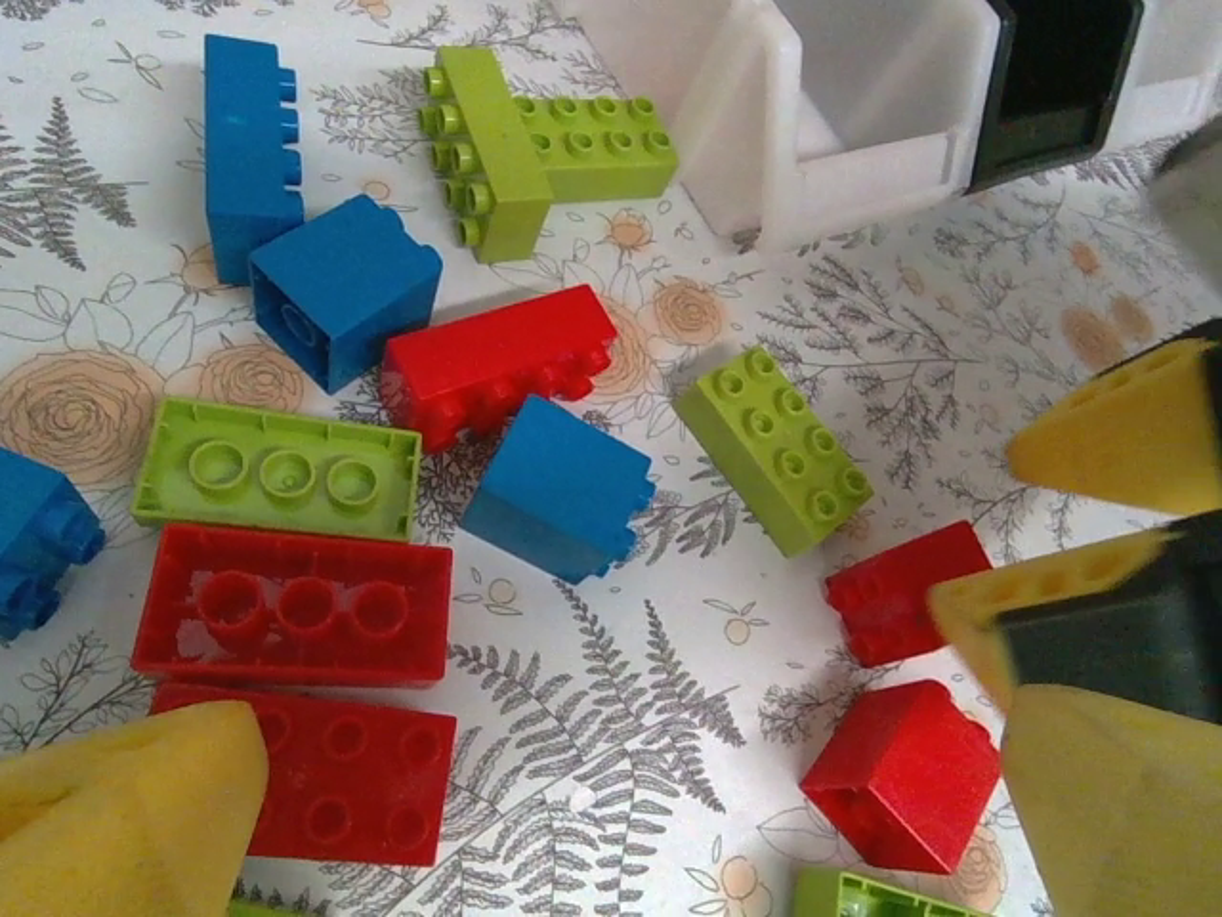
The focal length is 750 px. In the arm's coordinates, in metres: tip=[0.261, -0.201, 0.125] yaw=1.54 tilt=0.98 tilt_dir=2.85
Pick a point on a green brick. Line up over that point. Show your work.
Green brick: pixel (778, 457)
Spot straight below the gripper: (474, 789)
Error right in the picture ≈ 0.084 m
Error up in the picture ≈ 0.096 m
Picture right, in the arm's axes = (cos(yaw), sin(yaw)) = (cos(1.54), sin(1.54)) = (0.031, 1.000)
Picture up, in the arm's axes = (-sin(yaw), cos(yaw)) = (-1.000, 0.031)
Move = error right * picture right + error up * picture up = 0.084 * (0.031, 1.000) + 0.096 * (-1.000, 0.031) = (-0.093, 0.087) m
New position = tip + move = (0.261, -0.201) + (-0.093, 0.087) = (0.168, -0.114) m
Length of the move = sqrt((-0.093)^2 + 0.087^2) = 0.127 m
Lined up to begin with (within 0.02 m)? 0.127 >= 0.02, so no
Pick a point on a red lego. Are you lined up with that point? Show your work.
Red lego: pixel (243, 606)
Spot straight below the gripper: (474, 789)
Error right in the picture ≈ -0.058 m
Error up in the picture ≈ 0.035 m
Picture right, in the arm's axes = (cos(yaw), sin(yaw)) = (cos(1.54), sin(1.54)) = (0.031, 1.000)
Picture up, in the arm's axes = (-sin(yaw), cos(yaw)) = (-1.000, 0.031)
Move = error right * picture right + error up * picture up = -0.058 * (0.031, 1.000) + 0.035 * (-1.000, 0.031) = (-0.037, -0.057) m
New position = tip + move = (0.261, -0.201) + (-0.037, -0.057) = (0.224, -0.258) m
Length of the move = sqrt((-0.037)^2 + (-0.057)^2) = 0.068 m
Lined up (within 0.02 m)? 0.068 >= 0.02, so no
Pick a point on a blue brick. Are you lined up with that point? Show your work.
Blue brick: pixel (346, 281)
Spot straight below the gripper: (474, 789)
Error right in the picture ≈ -0.050 m
Error up in the picture ≈ 0.119 m
Picture right, in the arm's axes = (cos(yaw), sin(yaw)) = (cos(1.54), sin(1.54)) = (0.031, 1.000)
Picture up, in the arm's axes = (-sin(yaw), cos(yaw)) = (-1.000, 0.031)
Move = error right * picture right + error up * picture up = -0.050 * (0.031, 1.000) + 0.119 * (-1.000, 0.031) = (-0.121, -0.046) m
New position = tip + move = (0.261, -0.201) + (-0.121, -0.046) = (0.140, -0.247) m
Length of the move = sqrt((-0.121)^2 + (-0.046)^2) = 0.129 m
Lined up (within 0.02 m)? 0.129 >= 0.02, so no
